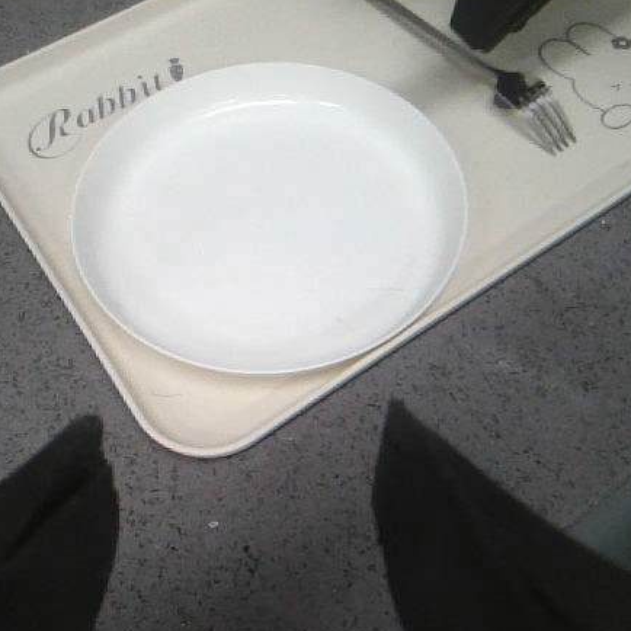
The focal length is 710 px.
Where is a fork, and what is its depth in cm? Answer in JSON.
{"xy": [535, 102], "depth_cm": 36.6}
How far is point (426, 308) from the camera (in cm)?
31.2
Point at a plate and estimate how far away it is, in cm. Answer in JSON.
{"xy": [271, 211], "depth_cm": 35.2}
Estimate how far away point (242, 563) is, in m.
0.269
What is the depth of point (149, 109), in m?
0.373
